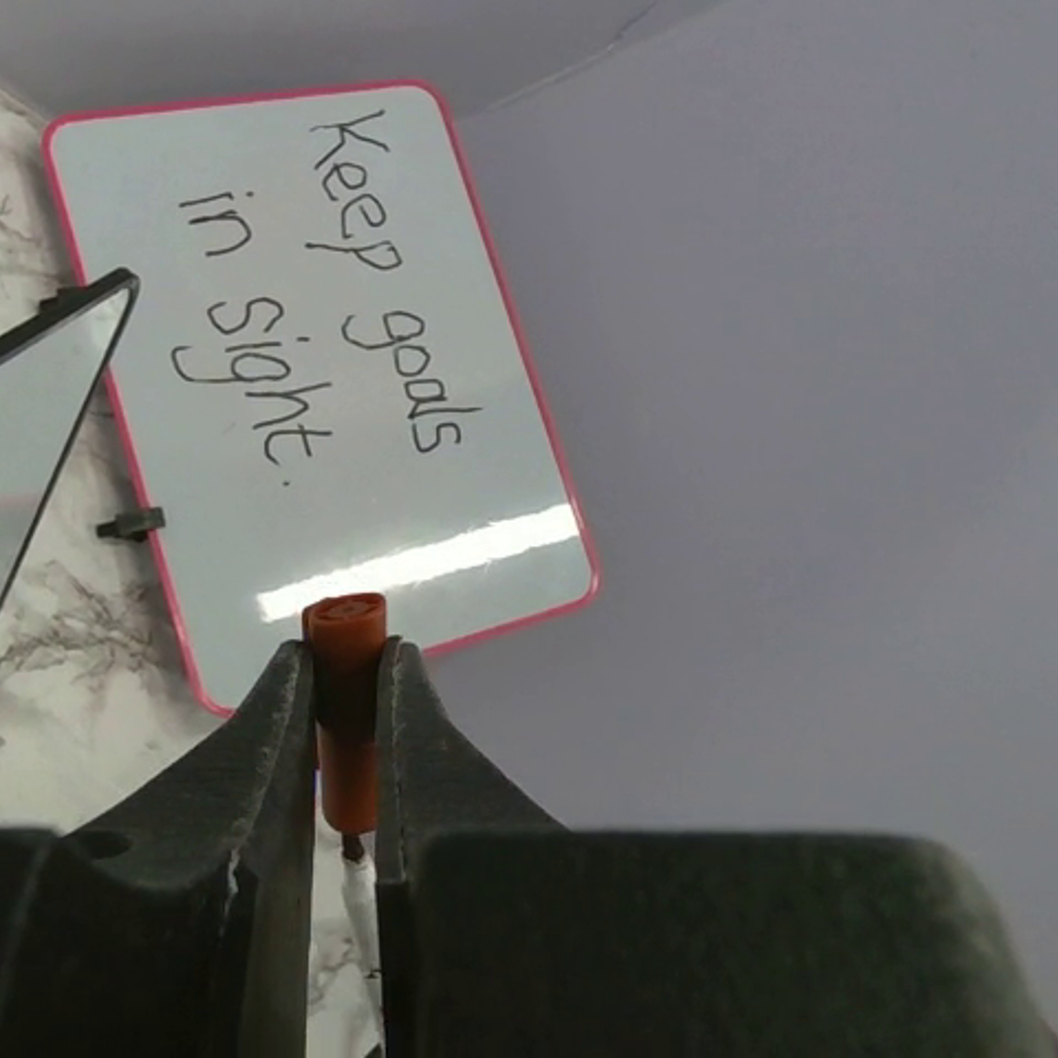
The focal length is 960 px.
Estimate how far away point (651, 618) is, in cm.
76.7
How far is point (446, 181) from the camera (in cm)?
70.9
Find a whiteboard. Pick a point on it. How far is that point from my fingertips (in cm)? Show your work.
Where the fingertips would meet: at (349, 661), depth ≈ 14.9 cm
Whiteboard: at (331, 419), depth ≈ 65.2 cm
Forward = object depth - fingertip depth = 65.2 - 14.9 = 50.3 cm
Right of the fingertips ≈ -3.7 cm
Down from the fingertips ≈ -10.1 cm
Distance = √(forward² + right² + down²) = √(50.3² + (-3.7)² + (-10.1)²) = 51.4 cm
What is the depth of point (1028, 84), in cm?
69.3
